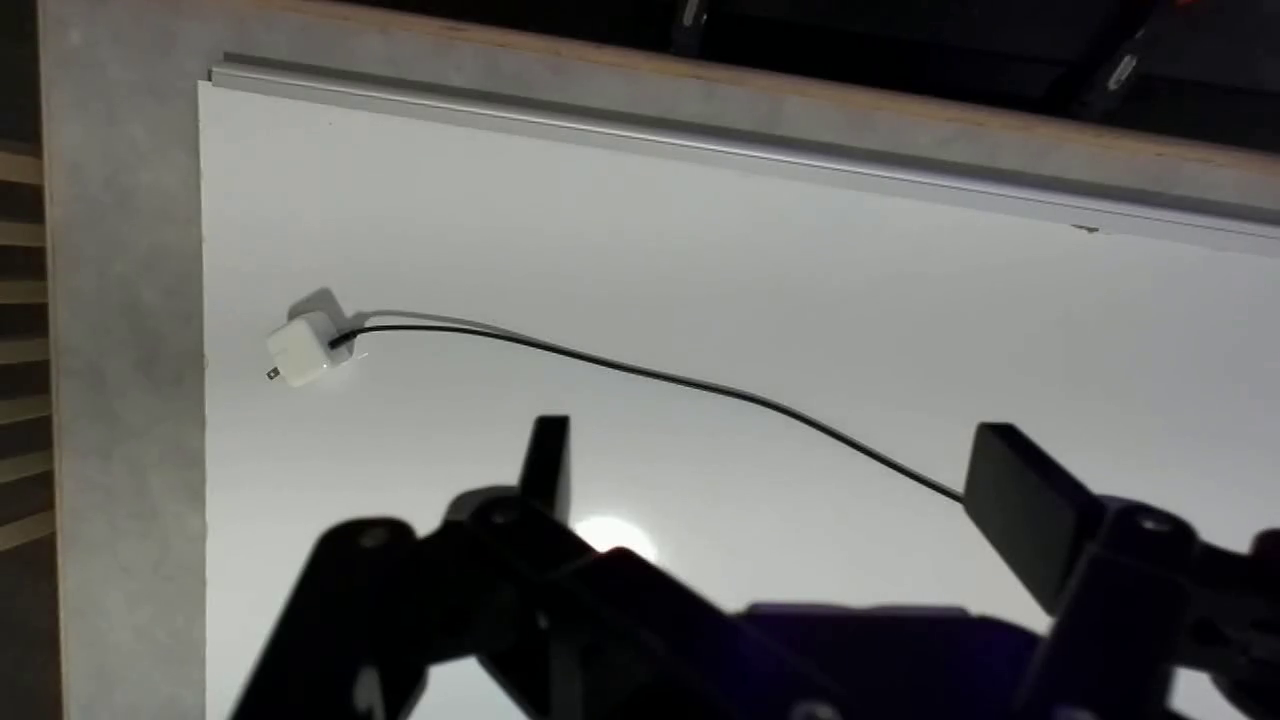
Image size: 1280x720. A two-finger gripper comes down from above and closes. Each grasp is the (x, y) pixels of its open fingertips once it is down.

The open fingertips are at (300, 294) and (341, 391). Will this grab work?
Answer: Yes

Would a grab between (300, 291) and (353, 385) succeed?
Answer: Yes

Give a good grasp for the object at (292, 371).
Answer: [[303, 302], [346, 377]]

